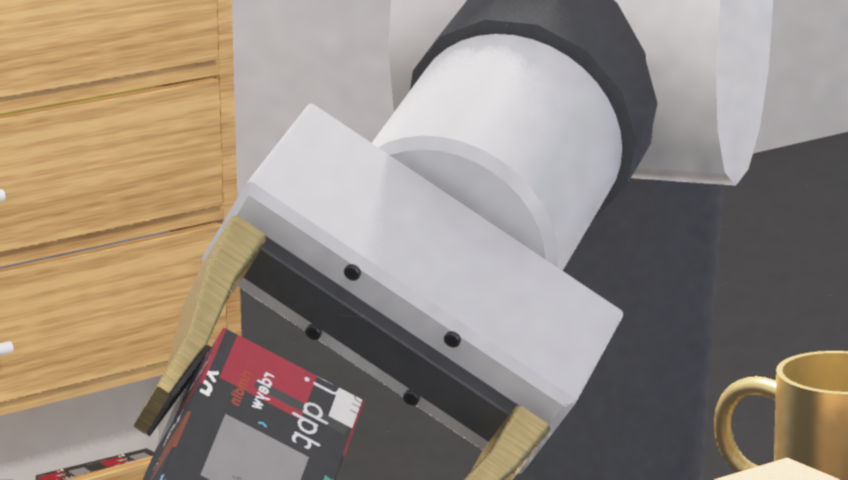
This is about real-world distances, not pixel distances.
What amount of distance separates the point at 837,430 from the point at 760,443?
202.8 cm

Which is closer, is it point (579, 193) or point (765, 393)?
point (579, 193)

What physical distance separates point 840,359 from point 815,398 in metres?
0.064

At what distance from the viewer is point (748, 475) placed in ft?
4.651

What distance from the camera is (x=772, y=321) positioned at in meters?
3.943

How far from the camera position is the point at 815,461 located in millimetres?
1483

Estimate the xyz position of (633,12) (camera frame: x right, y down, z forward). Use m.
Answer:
(0.067, -0.072, 0.900)

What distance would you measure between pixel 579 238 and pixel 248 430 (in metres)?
0.168

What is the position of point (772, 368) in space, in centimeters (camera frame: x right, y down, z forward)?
(46.3, 17.1, 375.3)

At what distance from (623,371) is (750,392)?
1.449 feet

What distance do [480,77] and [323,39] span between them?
131.76 inches

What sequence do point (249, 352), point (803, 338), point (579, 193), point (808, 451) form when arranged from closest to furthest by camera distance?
point (249, 352) → point (579, 193) → point (808, 451) → point (803, 338)

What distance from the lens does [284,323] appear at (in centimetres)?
395.3

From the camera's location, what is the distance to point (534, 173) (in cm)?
83.3

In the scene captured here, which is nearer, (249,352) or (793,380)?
(249,352)

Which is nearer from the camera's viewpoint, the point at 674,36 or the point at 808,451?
the point at 674,36

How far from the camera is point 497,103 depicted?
0.847 metres

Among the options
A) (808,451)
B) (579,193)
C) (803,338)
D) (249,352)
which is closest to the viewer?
(249,352)

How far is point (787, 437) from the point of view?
149.3cm

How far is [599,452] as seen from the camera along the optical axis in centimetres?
109.5

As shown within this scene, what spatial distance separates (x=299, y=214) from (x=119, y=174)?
6.457 ft

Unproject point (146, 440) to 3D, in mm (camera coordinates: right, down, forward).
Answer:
(-294, 212, 2991)

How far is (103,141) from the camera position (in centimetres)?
272.8
